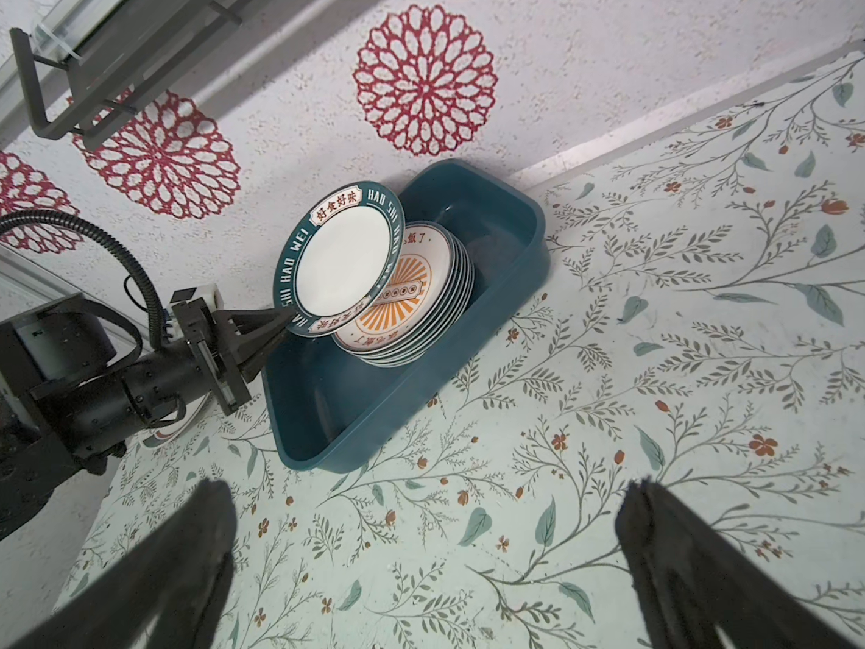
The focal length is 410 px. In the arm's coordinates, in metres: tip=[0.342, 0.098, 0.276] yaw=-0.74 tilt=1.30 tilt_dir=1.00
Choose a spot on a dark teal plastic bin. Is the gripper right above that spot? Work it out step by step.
Dark teal plastic bin: at (341, 403)
Going straight down, the gripper lands at: (655, 629)
Gap right in the picture: about -0.280 m
Gap up in the picture: about 0.217 m
Picture right, in the arm's axes = (cos(yaw), sin(yaw)) = (cos(-0.74), sin(-0.74)) = (0.738, -0.674)
Picture up, in the arm's axes = (-sin(yaw), cos(yaw)) = (0.674, 0.738)
Move = gap right * picture right + gap up * picture up = -0.280 * (0.738, -0.674) + 0.217 * (0.674, 0.738) = (-0.060, 0.349) m
Target = tip + move = (0.342, 0.098) + (-0.060, 0.349) = (0.282, 0.447) m
Length of the move = sqrt((-0.060)^2 + 0.349^2) = 0.354 m
Lined up (within 0.02 m)? 0.354 >= 0.02, so no
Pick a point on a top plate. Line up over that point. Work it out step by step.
Top plate: at (341, 251)
Going straight down, the gripper lands at: (655, 629)
Gap right in the picture: about -0.203 m
Gap up in the picture: about 0.322 m
Picture right, in the arm's axes = (cos(yaw), sin(yaw)) = (cos(-0.74), sin(-0.74)) = (0.738, -0.674)
Picture up, in the arm's axes = (-sin(yaw), cos(yaw)) = (0.674, 0.738)
Move = gap right * picture right + gap up * picture up = -0.203 * (0.738, -0.674) + 0.322 * (0.674, 0.738) = (0.067, 0.374) m
Target = tip + move = (0.342, 0.098) + (0.067, 0.374) = (0.409, 0.472) m
Length of the move = sqrt(0.067^2 + 0.374^2) = 0.380 m
Lined up already (within 0.02 m)? 0.380 >= 0.02, so no
